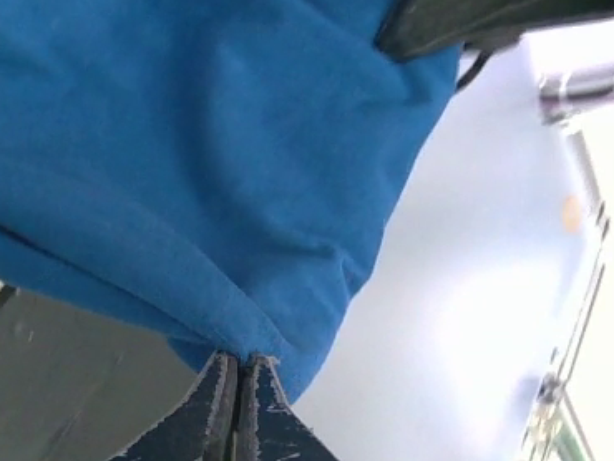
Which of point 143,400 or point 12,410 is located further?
point 143,400

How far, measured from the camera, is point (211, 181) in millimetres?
227

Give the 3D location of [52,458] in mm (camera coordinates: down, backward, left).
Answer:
(104, -281, 116)

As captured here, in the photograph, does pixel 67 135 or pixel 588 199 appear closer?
pixel 67 135

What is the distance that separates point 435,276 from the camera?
0.551m

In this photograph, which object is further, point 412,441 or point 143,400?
point 412,441

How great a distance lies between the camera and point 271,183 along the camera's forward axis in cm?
22.8

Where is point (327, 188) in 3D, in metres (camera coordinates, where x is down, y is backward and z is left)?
(-0.014, -0.232, -0.007)

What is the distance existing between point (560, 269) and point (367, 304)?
378 mm

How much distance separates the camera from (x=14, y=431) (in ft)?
0.887

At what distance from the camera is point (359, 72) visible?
0.788 ft

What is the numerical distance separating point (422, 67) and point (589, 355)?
0.706m

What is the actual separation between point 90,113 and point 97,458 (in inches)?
6.47

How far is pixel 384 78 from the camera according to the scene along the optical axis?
24.0 centimetres

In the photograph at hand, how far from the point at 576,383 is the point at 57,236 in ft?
2.452

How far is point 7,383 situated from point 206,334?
0.152m

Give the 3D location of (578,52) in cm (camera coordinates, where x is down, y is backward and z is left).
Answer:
(-18.3, -70.3, -28.0)

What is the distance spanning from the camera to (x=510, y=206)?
0.666m

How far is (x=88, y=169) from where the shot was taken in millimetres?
223

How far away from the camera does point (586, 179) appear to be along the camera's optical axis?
2.741 feet

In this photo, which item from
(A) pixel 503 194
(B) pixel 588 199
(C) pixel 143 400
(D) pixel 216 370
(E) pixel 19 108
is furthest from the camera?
(B) pixel 588 199

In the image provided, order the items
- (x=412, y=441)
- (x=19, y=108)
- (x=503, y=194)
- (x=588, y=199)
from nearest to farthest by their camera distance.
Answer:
(x=19, y=108) < (x=412, y=441) < (x=503, y=194) < (x=588, y=199)

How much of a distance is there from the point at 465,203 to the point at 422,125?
36.8cm
